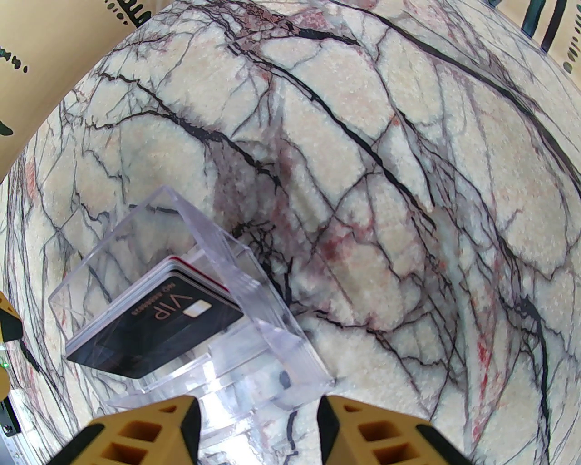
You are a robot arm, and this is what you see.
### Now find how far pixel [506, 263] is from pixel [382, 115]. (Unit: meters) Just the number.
0.118

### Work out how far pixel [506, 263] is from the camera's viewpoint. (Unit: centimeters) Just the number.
12.8

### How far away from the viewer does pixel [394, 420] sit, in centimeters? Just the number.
6.2

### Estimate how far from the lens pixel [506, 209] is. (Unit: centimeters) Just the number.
13.3

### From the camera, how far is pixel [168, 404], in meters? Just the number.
0.075

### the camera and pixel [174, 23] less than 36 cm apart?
yes

